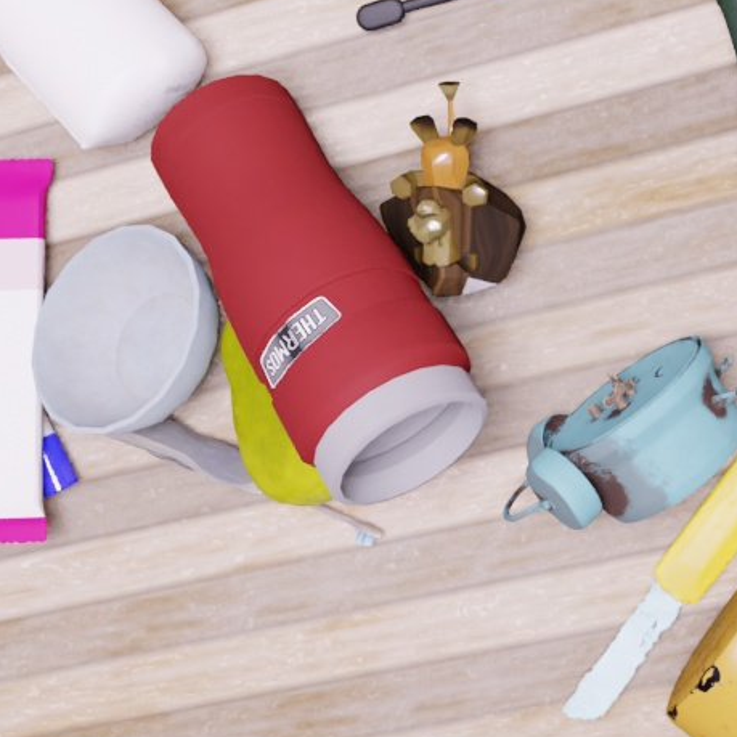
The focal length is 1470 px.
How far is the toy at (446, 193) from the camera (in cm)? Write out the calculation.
Edge pixels: (413, 117), (496, 285)
Actual size parallel to the image plane: about 8.9 cm
Size in pixels = sqrt((496 - 413)^2 + (285 - 117)^2) = 187 px
Depth = focal length * actual size / size in pixels = 1470 * 8.9 / 187 = 70.0 cm
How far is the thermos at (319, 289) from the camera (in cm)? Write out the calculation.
Edge pixels: (206, 84), (425, 482)
Actual size parallel to the image plane: about 20.9 cm
Size in pixels = sqrt((425 - 206)^2 + (482 - 84)^2) = 454 px
Depth = focal length * actual size / size in pixels = 1470 * 20.9 / 454 = 67.7 cm
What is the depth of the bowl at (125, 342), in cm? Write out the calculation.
Edge pixels: (124, 225), (124, 433)
Actual size parallel to the image plane: about 10.3 cm
Size in pixels = 433 - 225 = 208 px
Depth = focal length * actual size / size in pixels = 1470 * 10.3 / 208 = 72.8 cm
